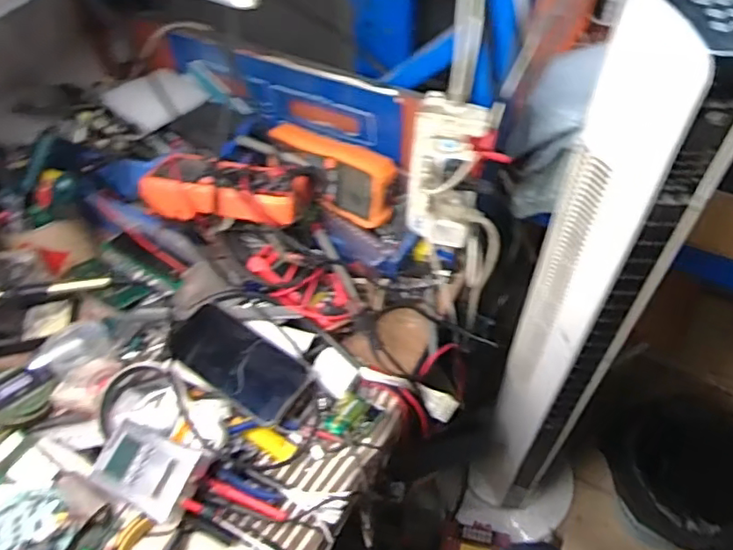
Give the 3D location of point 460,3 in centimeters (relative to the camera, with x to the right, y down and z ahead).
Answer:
(8.8, -25.6, 55.5)

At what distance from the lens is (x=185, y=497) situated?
0.536 m

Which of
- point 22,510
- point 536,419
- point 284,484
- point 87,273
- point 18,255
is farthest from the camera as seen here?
point 536,419

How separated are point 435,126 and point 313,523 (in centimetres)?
41.8

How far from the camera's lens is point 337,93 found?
2.310 ft

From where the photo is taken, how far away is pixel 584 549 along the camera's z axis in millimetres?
1208

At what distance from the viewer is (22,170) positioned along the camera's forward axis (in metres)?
0.698

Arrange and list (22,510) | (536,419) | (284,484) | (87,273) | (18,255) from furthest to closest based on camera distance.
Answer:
(536,419) > (87,273) > (18,255) > (284,484) > (22,510)

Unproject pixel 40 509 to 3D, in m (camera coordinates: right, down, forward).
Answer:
(-0.293, 0.211, 0.531)

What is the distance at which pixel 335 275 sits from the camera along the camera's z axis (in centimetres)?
70.6

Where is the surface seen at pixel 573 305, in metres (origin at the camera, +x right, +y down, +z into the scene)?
(0.238, 0.035, 0.678)

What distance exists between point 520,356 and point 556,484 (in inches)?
19.29

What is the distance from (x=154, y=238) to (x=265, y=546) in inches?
13.65

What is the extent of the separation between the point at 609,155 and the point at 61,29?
75.1 cm

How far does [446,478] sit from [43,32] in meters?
1.014

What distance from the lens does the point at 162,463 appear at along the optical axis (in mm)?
550

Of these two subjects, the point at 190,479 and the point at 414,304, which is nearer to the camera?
the point at 190,479

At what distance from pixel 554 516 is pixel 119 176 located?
101.2 centimetres

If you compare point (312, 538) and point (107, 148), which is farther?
point (107, 148)

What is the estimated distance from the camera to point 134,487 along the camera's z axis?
0.546 metres

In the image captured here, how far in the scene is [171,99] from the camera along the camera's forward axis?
30.51 inches

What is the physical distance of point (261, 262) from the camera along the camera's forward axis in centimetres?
68.7

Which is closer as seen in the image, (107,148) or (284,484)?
(284,484)
